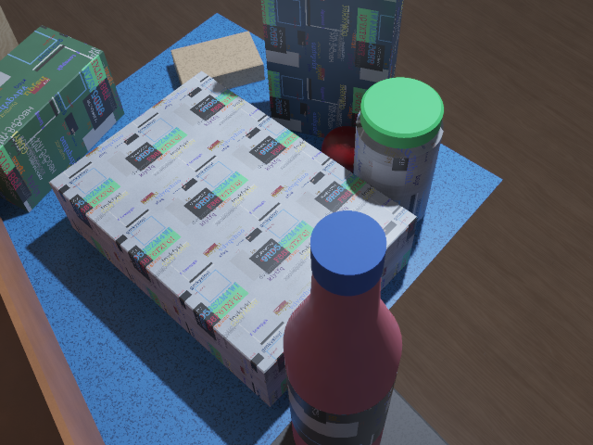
Operator: between the jar near (399, 141) and the spot at pixel (585, 76) which is further from camera
Robot: The spot at pixel (585, 76).
Operator: How far from the camera would you say the bottle near (342, 337) is? A rough figure will do.
Robot: Around 30 centimeters.
Operator: Given the box near (221, 60) and the spot at pixel (417, 109), return the one farther from the camera.
Robot: The box near (221, 60).
Operator: Report the depth value at the spot at pixel (494, 27). A rough figure will do.
Robot: Around 187 centimeters.
Operator: Which is nearer to us in this shot, the spot at pixel (141, 139) or the spot at pixel (504, 12)?
Robot: The spot at pixel (141, 139).
Operator: What's the as-the-crow-flies distance from the bottle near (342, 337) to the jar near (399, 141)? A rough figure will do.
Robot: Around 19 centimeters.
Operator: What distance separates the spot at pixel (405, 189) from the camera? A rough figure will do.
Robot: Around 49 centimeters.
